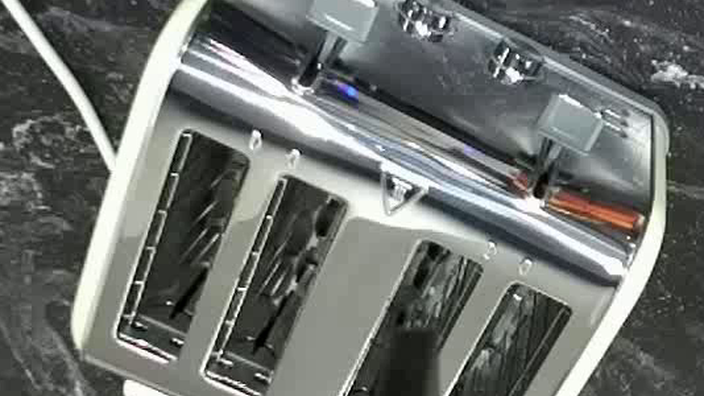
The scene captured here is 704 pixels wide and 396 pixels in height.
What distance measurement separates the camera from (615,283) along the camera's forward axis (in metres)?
0.45

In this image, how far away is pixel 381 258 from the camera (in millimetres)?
474

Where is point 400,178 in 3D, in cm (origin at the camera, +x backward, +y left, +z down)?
(-45.4, -2.3, -0.9)

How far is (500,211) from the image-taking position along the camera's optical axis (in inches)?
17.91

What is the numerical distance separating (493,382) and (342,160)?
14.4 cm

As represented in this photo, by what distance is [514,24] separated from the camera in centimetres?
59.3

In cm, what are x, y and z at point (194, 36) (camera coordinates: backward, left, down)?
(-45.2, 6.7, -7.1)

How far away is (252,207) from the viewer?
1.561 feet

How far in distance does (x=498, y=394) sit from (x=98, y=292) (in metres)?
0.21

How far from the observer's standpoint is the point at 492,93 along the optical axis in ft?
1.71

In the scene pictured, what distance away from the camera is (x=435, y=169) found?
1.492 ft

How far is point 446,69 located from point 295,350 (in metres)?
0.17

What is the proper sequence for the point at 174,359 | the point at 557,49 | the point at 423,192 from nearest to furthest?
the point at 423,192 < the point at 174,359 < the point at 557,49

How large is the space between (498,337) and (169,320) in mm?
178

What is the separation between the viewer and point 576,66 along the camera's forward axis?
58.3cm

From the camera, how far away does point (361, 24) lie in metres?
0.52

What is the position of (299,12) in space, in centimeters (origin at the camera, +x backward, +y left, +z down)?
(-50.7, 2.4, -9.3)

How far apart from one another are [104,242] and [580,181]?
0.782ft

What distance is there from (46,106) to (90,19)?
0.254 ft

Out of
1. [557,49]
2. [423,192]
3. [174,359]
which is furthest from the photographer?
[557,49]

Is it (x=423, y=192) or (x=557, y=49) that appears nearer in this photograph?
(x=423, y=192)

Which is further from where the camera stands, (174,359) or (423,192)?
(174,359)
